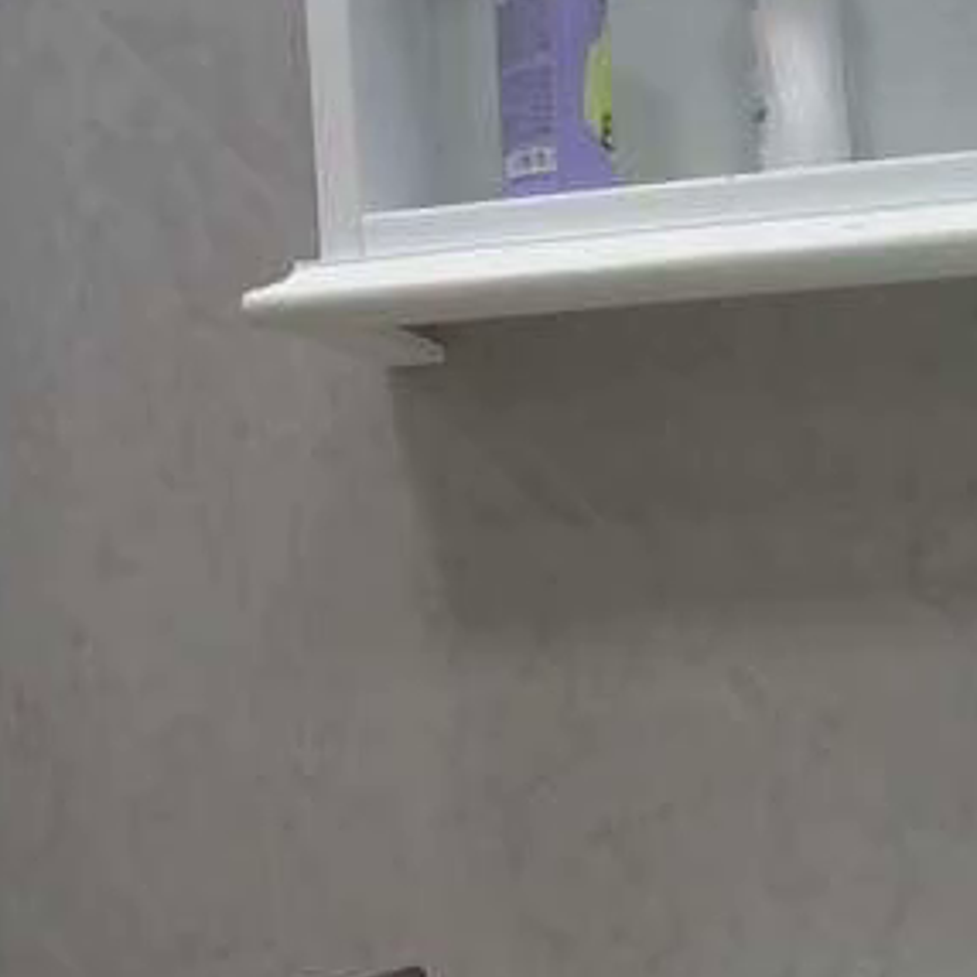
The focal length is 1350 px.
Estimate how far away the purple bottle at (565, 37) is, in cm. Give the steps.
Real size ≈ 3.9 cm
Edge pixels: (499, 41), (605, 35)
Size in pixels = sqrt((605 - 499)^2 + (41 - 35)^2) = 106 px
Distance from the camera = focal length * real size / size in pixels = 1350 * 3.9 / 106 = 49.7 cm
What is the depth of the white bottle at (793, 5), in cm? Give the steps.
Real size ≈ 3.3 cm
Edge pixels: (753, 8), (838, 3)
Size in pixels = sqrt((838 - 753)^2 + (8 - 3)^2) = 85 px
Distance from the camera = focal length * real size / size in pixels = 1350 * 3.3 / 85 = 52.4 cm
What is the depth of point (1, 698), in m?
0.66
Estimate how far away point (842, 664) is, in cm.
57.9
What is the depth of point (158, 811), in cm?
65.0
